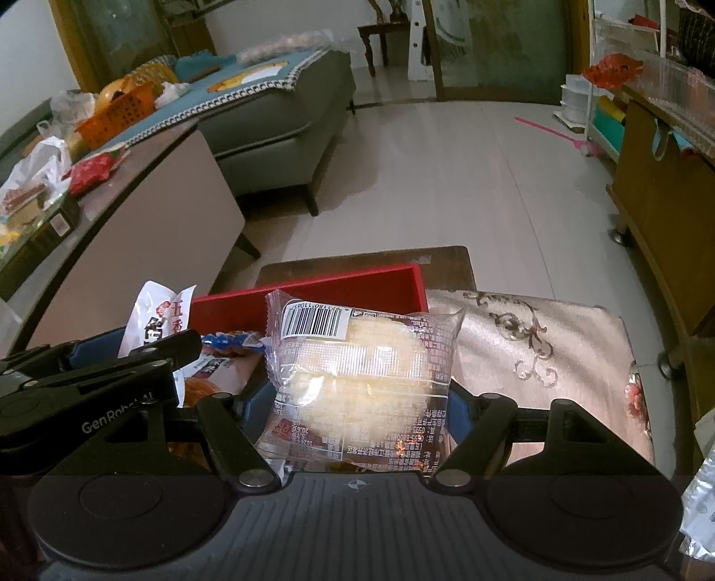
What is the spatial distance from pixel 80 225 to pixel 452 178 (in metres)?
0.938

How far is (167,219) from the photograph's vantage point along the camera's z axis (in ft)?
1.687

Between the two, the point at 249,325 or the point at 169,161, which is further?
the point at 169,161

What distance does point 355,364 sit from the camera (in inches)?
4.65

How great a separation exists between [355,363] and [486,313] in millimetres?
217

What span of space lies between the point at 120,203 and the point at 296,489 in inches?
20.93

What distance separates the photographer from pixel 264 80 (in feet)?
1.954

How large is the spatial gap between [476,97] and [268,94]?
48.20 inches

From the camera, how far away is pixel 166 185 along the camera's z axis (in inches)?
19.76

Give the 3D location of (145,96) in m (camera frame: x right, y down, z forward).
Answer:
(-0.684, -0.665, 0.761)

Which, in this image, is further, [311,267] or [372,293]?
[311,267]

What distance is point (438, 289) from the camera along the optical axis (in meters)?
0.357

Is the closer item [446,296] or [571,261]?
[446,296]

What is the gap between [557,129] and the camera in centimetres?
105.4

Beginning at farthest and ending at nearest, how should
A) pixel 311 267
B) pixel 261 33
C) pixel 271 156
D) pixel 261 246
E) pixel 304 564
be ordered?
pixel 261 33 → pixel 261 246 → pixel 271 156 → pixel 311 267 → pixel 304 564

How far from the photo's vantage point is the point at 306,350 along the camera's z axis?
122 millimetres

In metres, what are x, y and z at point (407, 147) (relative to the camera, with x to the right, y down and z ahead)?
(0.184, -0.565, 1.112)

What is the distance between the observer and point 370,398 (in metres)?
0.114

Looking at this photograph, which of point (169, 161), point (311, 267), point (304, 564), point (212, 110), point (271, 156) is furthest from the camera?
point (271, 156)

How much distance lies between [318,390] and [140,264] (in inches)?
19.25

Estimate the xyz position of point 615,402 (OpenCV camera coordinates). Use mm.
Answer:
(215, 83, 206)

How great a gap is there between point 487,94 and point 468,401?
5.701ft

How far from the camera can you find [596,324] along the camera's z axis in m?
0.259
